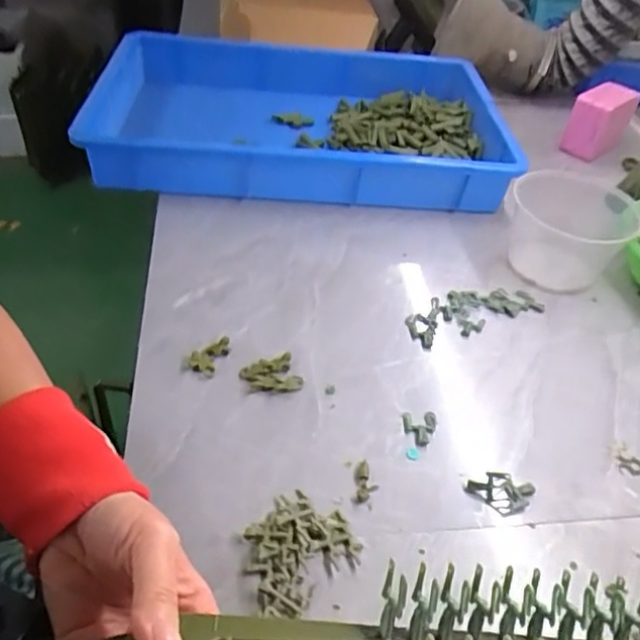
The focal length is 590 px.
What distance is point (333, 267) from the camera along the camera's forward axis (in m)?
0.691

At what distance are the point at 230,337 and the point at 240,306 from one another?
50mm

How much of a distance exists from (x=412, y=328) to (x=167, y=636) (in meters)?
0.420

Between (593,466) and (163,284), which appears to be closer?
(593,466)

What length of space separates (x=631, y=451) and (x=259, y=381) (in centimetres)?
33.8

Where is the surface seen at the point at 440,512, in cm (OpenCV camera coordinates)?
(9.6, 15.3, 47.1)

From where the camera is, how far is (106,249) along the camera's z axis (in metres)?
1.878

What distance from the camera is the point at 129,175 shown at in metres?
0.742

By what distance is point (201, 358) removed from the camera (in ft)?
1.821

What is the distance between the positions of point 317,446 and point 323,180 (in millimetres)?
368

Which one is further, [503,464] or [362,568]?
[503,464]

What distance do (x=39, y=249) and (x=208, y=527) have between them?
1739 millimetres

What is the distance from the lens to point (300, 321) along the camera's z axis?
615 mm

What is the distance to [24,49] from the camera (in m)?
2.100

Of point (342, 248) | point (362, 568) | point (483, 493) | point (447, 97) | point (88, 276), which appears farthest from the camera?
point (88, 276)

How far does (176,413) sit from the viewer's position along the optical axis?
50.8 centimetres

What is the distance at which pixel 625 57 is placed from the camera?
1.010 metres

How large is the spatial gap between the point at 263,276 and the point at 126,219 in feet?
4.443

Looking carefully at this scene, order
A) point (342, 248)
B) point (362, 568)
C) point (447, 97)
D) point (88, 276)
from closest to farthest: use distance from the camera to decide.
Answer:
point (362, 568) → point (342, 248) → point (447, 97) → point (88, 276)

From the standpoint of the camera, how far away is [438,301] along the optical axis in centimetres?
65.2

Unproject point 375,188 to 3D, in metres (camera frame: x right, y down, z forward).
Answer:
(0.070, -0.167, 0.753)

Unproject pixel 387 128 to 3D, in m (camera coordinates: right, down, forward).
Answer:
(0.102, -0.291, 0.902)

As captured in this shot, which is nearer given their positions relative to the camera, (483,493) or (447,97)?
(483,493)
